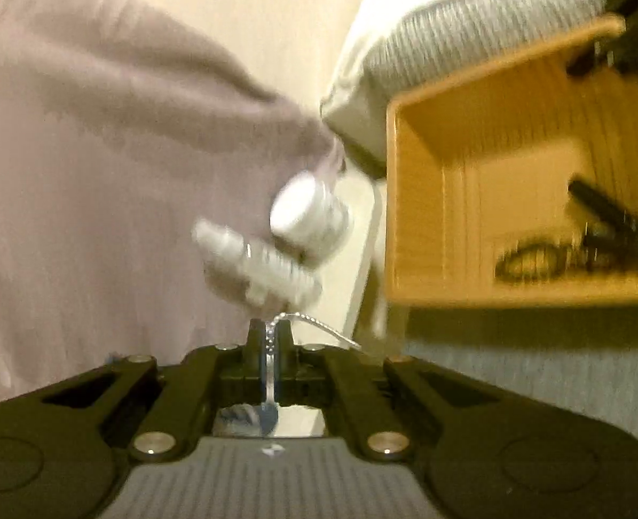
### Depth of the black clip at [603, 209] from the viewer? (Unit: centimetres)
The camera is 26.0 centimetres from the black clip at [603, 209].

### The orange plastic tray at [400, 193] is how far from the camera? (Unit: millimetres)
Roughly 375 millimetres from the viewpoint.

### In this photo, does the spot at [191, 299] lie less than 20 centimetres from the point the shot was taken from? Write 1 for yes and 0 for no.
0

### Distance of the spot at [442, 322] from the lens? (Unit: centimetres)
About 36.0 centimetres from the camera.

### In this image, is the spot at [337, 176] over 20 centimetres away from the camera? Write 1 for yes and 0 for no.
1

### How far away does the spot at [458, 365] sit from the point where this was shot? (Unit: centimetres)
About 32.8 centimetres from the camera.

